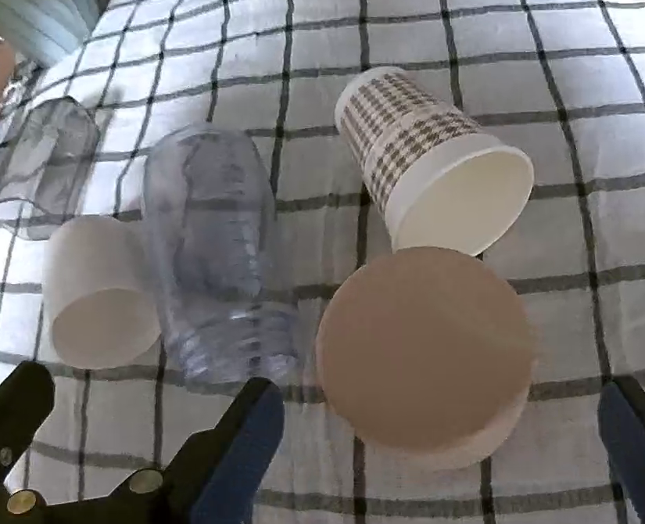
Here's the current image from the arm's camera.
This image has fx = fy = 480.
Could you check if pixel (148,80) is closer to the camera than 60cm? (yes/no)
yes
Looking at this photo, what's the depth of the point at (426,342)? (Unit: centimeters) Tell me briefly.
Approximately 11.8cm.
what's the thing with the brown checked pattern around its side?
a paper cup on its side
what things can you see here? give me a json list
["patterned cup", "plain off-white cup", "clear plastic bottle", "clear container", "round tan object", "checked cloth", "gripper fingers"]
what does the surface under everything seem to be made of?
it looks like a woven fabric, a bit wrinkled.
